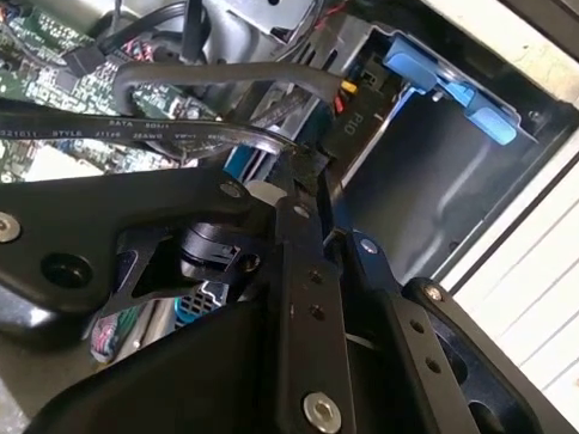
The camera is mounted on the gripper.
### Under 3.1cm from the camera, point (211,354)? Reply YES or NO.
NO.

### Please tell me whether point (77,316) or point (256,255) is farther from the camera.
point (256,255)

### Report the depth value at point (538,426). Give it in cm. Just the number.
8.5

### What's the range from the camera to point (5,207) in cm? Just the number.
7.2

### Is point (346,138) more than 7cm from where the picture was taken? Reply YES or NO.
YES.

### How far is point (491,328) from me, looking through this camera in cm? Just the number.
38.7

